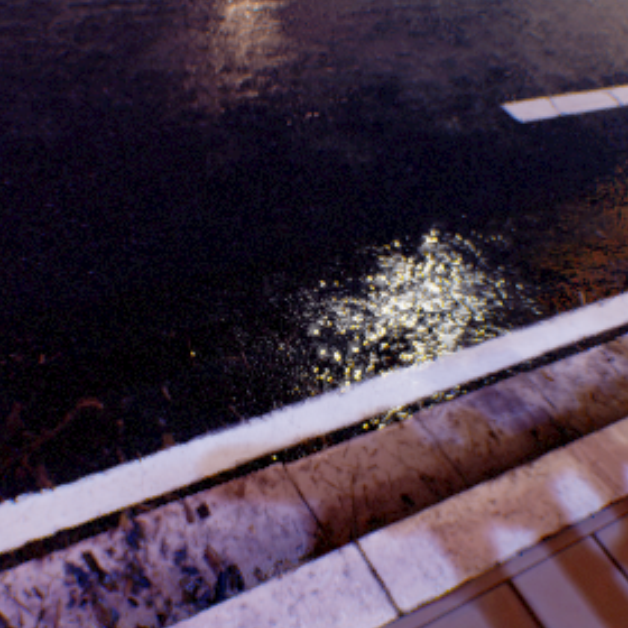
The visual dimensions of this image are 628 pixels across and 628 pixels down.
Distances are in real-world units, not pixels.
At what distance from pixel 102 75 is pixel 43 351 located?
189cm

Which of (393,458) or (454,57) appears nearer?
(393,458)

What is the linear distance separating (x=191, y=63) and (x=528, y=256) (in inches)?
83.6

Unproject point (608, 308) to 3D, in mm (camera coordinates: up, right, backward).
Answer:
(24, 1325, -3292)

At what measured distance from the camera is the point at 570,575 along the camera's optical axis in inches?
81.5

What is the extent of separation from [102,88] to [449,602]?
9.73 feet

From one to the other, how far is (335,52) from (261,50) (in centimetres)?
48

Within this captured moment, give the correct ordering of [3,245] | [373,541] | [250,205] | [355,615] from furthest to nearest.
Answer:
1. [250,205]
2. [3,245]
3. [373,541]
4. [355,615]

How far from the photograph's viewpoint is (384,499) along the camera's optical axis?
2.33 metres

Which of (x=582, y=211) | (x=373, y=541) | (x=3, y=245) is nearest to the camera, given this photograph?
(x=373, y=541)

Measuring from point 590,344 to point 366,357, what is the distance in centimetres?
103

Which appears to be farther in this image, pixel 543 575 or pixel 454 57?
pixel 454 57

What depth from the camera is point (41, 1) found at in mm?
4151

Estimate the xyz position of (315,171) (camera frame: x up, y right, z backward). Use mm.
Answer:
(701, 1, -3544)

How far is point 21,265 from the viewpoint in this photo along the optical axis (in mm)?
2707

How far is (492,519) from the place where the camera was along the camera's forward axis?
2.14m

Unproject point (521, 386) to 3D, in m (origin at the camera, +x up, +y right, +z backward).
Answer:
(-0.28, 0.80, -2.82)

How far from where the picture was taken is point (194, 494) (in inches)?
86.8

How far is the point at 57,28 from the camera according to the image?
3.98 m

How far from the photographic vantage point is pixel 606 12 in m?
5.95

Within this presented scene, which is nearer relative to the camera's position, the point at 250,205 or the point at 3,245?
the point at 3,245

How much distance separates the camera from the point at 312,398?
257 cm

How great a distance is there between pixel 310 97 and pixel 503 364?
77.5 inches
